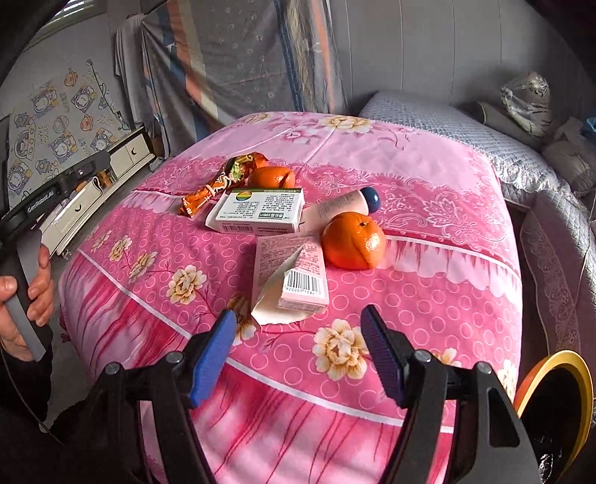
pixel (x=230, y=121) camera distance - 1.460 m
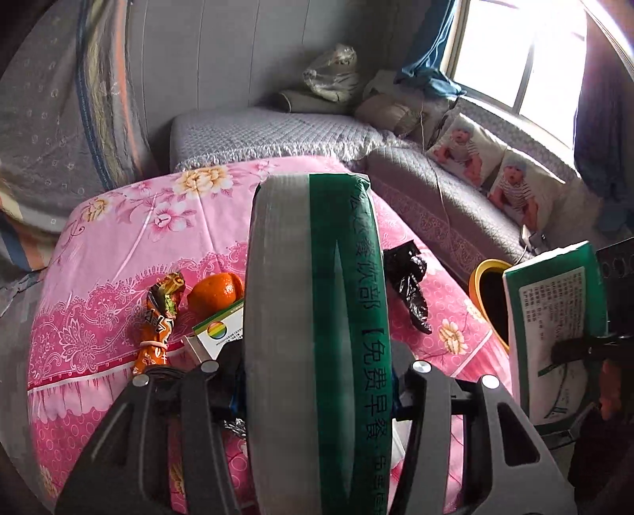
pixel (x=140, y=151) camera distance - 0.982 m
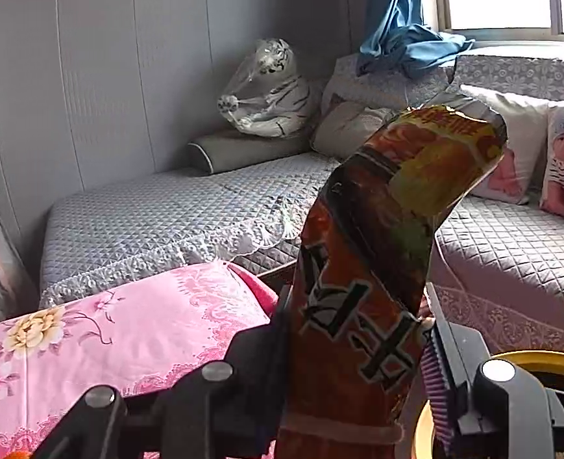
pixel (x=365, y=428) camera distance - 0.085 m
